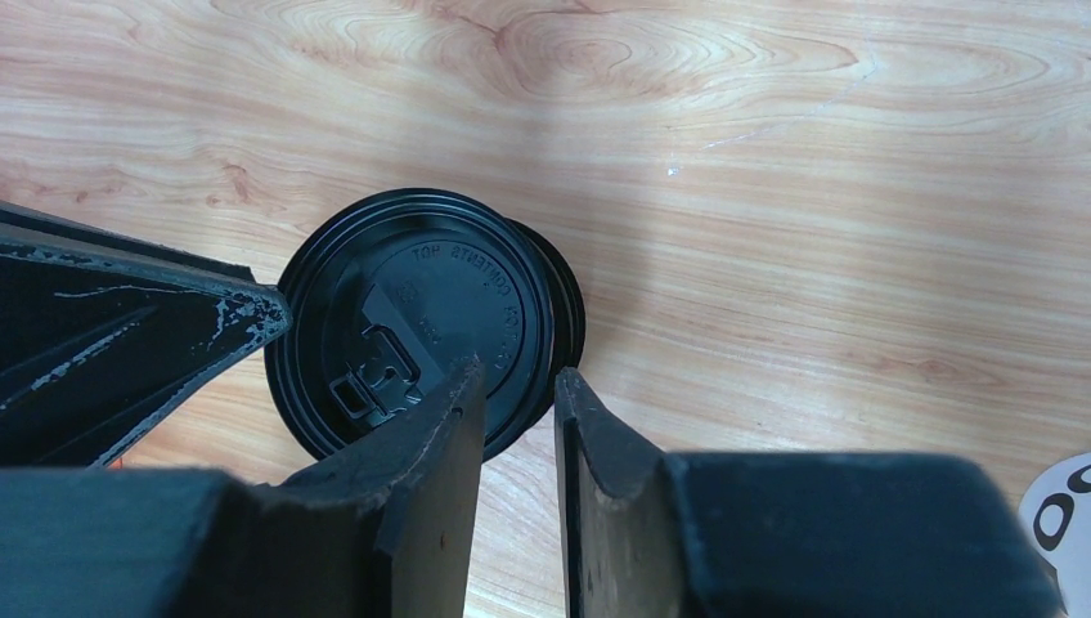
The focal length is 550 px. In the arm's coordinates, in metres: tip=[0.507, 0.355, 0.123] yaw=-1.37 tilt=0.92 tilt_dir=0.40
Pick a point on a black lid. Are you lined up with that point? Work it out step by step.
Black lid: at (426, 283)
Spot straight below the gripper: (533, 367)
Gap right in the image ≈ -0.038 m
Gap up in the image ≈ 0.025 m
Image right, in the arm's axes = (cos(yaw), sin(yaw)) = (cos(-1.37), sin(-1.37)) = (0.199, -0.980)
Image up, in the arm's axes = (-sin(yaw), cos(yaw)) = (0.980, 0.199)
Move = gap right × image right + gap up × image up = -0.038 × (0.199, -0.980) + 0.025 × (0.980, 0.199) = (0.017, 0.042) m
Target = tip + move = (0.507, 0.355) + (0.017, 0.042) = (0.524, 0.397) m
Length of the move = √(0.017² + 0.042²) = 0.045 m
Lined up (within 0.02 m)? 0.045 ≥ 0.02, so no
